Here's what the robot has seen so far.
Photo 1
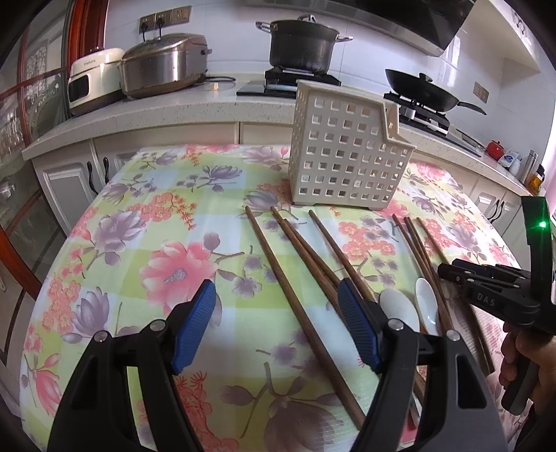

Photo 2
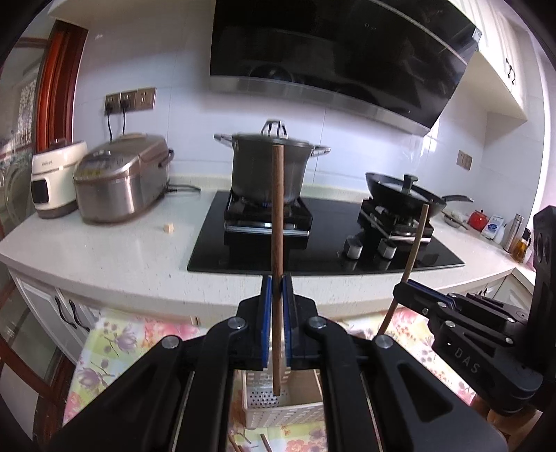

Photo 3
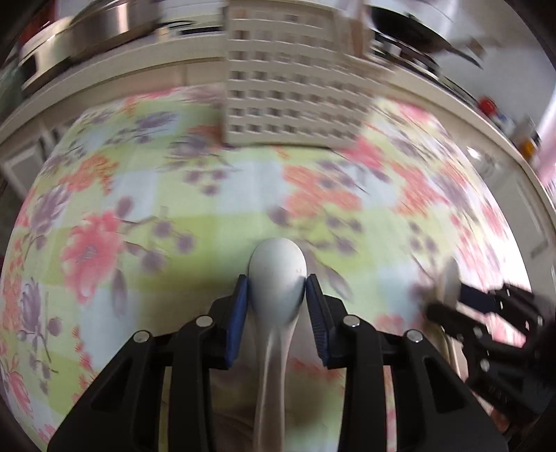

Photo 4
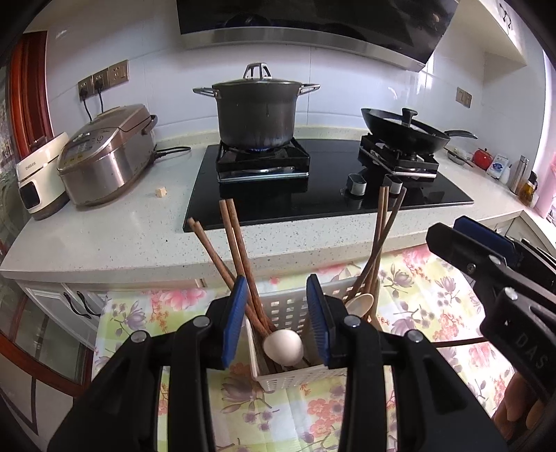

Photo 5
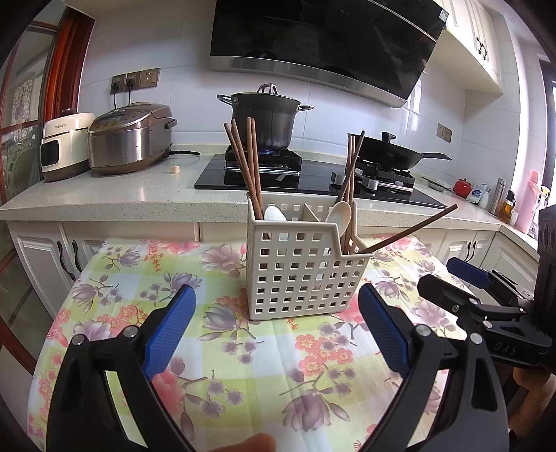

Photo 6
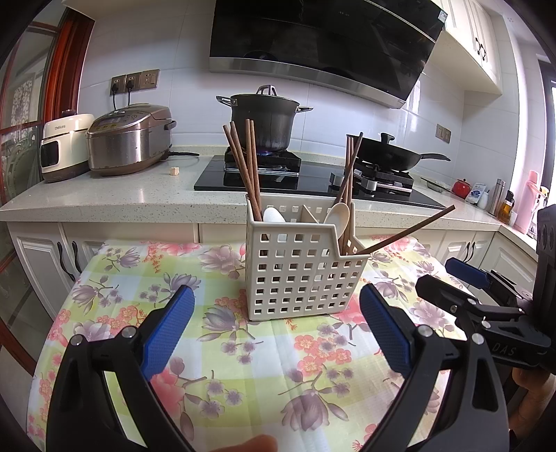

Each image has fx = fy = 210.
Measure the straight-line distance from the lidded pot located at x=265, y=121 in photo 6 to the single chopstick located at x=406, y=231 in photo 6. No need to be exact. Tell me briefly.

My estimate is 0.47 m.

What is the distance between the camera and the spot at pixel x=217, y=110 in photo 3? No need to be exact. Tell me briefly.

Maybe 0.24 m.

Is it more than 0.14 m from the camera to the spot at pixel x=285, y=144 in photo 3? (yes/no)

yes

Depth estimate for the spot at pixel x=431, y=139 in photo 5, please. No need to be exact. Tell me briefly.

I'd say 1.01 m.

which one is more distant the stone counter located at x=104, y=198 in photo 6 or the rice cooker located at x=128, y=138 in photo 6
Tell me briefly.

It would be the rice cooker.

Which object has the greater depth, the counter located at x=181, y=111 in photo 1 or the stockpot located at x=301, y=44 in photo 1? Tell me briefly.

The stockpot is further.

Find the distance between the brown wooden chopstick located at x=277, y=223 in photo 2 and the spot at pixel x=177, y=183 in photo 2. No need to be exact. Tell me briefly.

approx 0.79 m

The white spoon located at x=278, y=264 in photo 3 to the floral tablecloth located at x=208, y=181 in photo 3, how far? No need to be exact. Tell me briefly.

About 0.10 m apart.

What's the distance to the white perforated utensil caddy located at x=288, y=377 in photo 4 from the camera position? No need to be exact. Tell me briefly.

0.16 m, roughly.

